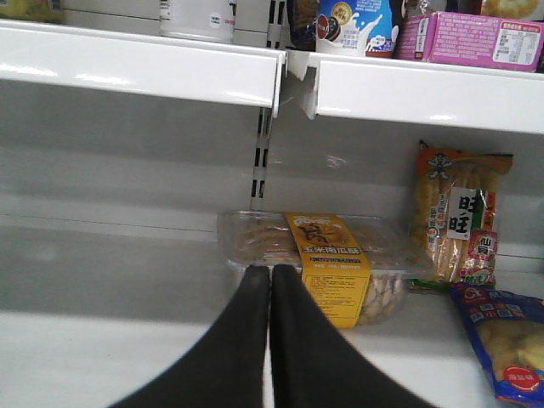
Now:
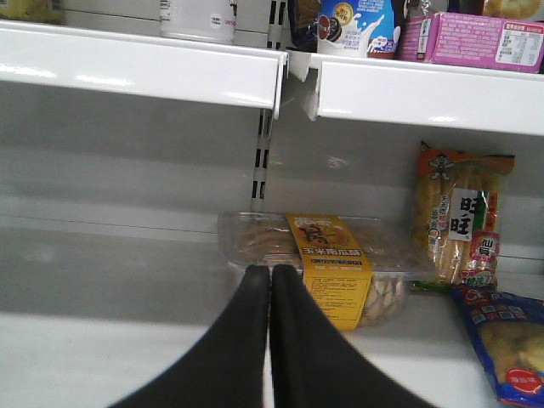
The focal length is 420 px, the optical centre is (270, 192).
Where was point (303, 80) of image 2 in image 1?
[301, 79]
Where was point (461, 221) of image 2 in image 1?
[459, 220]
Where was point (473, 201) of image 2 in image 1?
[471, 199]
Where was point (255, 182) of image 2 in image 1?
[255, 181]
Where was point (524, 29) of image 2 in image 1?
[521, 28]
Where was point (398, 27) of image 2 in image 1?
[396, 26]
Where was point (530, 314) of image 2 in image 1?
[528, 312]
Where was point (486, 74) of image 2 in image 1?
[483, 73]
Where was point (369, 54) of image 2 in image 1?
[367, 53]
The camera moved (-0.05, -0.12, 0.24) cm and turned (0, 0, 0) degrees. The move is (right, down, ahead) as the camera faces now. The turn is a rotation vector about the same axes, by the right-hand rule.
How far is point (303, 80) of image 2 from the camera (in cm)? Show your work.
Match in image 1: (301, 79)
Lens distortion: small
Without the rotation = (301, 79) rotated by (0, 0, 0) degrees = (301, 79)
Shift in x = 301 - 303 = -2 px, too small to triangulate
Depth ≈ 24.8 cm
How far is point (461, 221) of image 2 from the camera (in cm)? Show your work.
Match in image 1: (459, 220)
Lens distortion: small
Without the rotation = (459, 220) rotated by (0, 0, 0) degrees = (459, 220)
Shift in x = 459 - 461 = -2 px, too small to triangulate
Depth ≈ 59.2 cm
